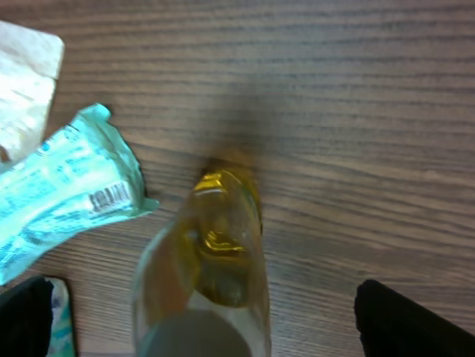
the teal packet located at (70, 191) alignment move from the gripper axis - Left: 89 mm; down: 21 mm
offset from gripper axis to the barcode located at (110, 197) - Left: 65 mm; down: 26 mm
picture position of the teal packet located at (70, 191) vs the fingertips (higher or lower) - Higher
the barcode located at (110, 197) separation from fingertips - 129 mm
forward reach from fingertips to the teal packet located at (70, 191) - 107 mm
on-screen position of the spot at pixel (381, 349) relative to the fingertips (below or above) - Below
